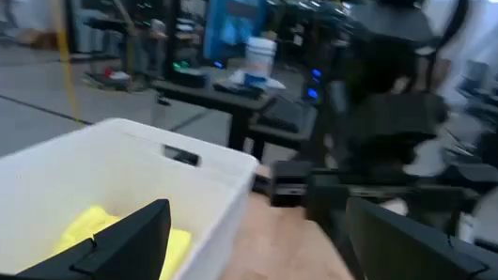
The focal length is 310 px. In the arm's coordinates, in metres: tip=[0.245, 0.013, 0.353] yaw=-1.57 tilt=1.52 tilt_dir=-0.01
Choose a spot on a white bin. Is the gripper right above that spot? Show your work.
White bin: at (3, 208)
Spot straight below the gripper: below the image
Offset right in the image ~ -0.283 m
Offset up in the image ~ 0.252 m
Image right, in the arm's axes = (cos(yaw), sin(yaw)) = (cos(-1.57), sin(-1.57)) = (0.001, -1.000)
Image up, in the arm's axes = (-sin(yaw), cos(yaw)) = (1.000, 0.001)
Move = offset right * image right + offset up * image up = -0.283 * (0.001, -1.000) + 0.252 * (1.000, 0.001) = (0.252, 0.283) m
Target = tip + move = (0.245, 0.013) + (0.252, 0.283) = (0.497, 0.296) m
Distance to move = sqrt(0.252**2 + 0.283**2) = 0.379 m
Lined up (within 0.02 m)? 0.379 >= 0.02, so no
